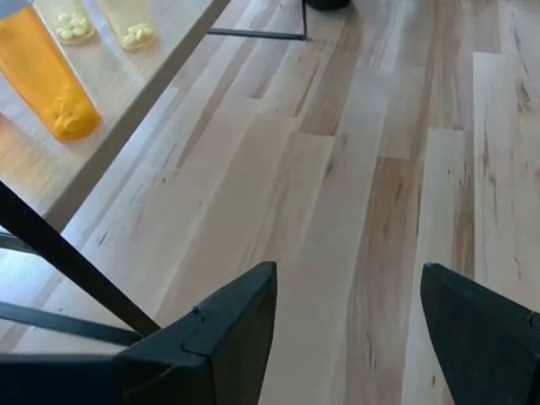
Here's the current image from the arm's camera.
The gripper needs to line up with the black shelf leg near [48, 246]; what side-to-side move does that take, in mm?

119 mm left.

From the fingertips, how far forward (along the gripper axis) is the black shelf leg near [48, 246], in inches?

The black shelf leg near [48, 246] is 1.6 in ahead.

